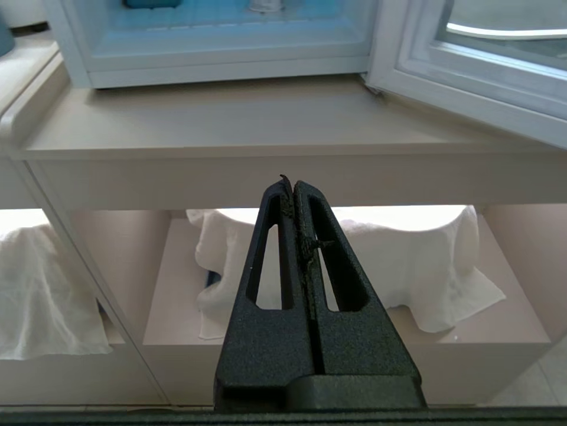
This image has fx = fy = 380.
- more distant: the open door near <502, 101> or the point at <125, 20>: the point at <125, 20>
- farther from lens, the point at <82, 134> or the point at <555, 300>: the point at <555, 300>
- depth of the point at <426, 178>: 438 mm
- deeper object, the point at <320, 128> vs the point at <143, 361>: the point at <143, 361>
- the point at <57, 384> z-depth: 911 mm
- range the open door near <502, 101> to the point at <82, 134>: 432 mm
